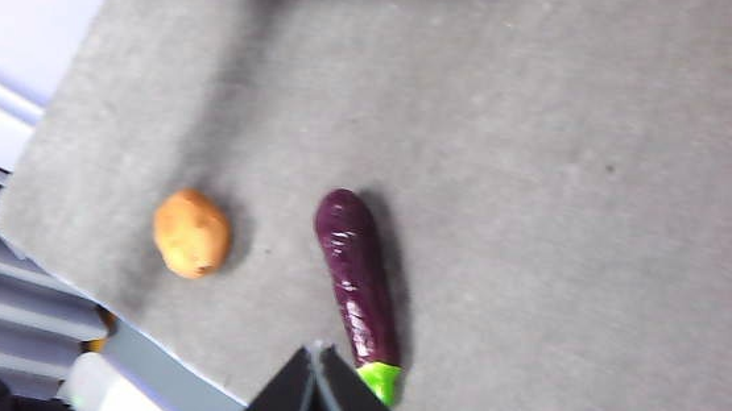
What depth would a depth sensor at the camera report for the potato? It's about 51.0 centimetres away.
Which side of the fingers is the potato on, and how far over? Close to 10.8 centimetres left.
